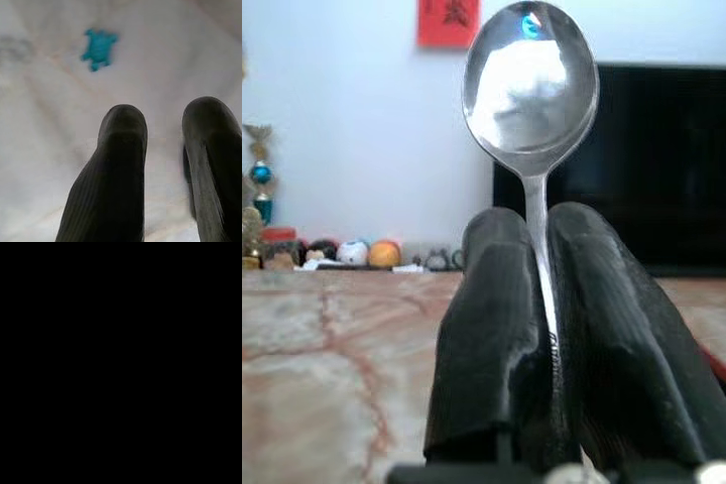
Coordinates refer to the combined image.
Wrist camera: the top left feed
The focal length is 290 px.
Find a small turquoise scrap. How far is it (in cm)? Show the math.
Position in the image: (98, 49)
Edges: (91, 71), (103, 30)
Size in pixels = √((103 − 91)² + (71 − 30)²) = 43 px
True size ≈ 9.5 cm
Depth = focal length × true size ÷ size in pixels = 290 × 9.5 ÷ 43 = 64.1 cm
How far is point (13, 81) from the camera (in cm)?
65.0
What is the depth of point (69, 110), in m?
0.640
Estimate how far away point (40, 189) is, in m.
0.641
